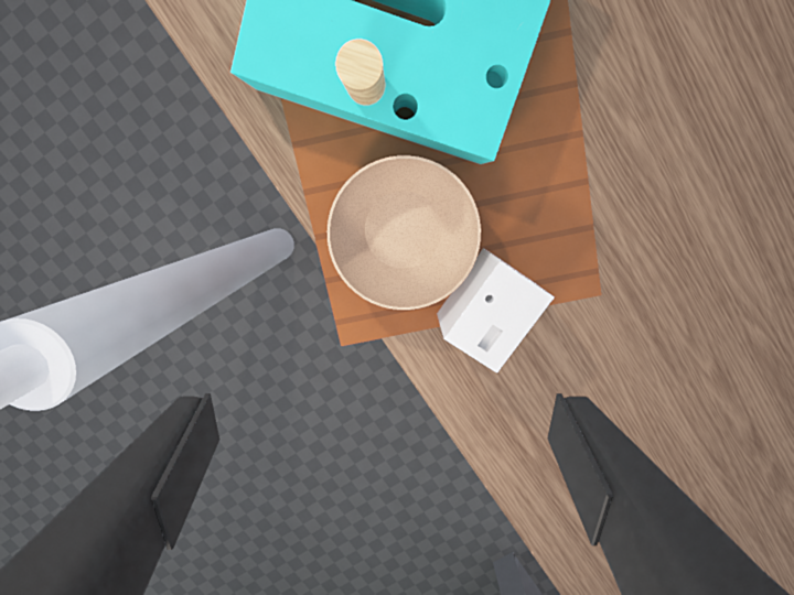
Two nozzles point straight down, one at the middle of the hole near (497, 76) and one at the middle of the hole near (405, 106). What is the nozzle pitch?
7cm
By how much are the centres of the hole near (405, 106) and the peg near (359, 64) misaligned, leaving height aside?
3cm
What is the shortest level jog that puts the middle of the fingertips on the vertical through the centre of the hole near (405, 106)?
12cm
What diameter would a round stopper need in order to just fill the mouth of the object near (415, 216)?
12cm
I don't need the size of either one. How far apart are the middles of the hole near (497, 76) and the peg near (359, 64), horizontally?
9cm
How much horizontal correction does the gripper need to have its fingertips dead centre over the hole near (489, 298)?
8cm
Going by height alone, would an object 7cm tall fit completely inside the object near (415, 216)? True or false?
false
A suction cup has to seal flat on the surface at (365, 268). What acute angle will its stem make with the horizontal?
39 deg
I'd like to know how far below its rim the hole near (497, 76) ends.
2cm
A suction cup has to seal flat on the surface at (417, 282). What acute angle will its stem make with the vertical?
51 deg
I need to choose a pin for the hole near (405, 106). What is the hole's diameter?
2cm
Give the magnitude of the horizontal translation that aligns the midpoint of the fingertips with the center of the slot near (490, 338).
9cm
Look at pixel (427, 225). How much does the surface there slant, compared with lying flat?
0 deg
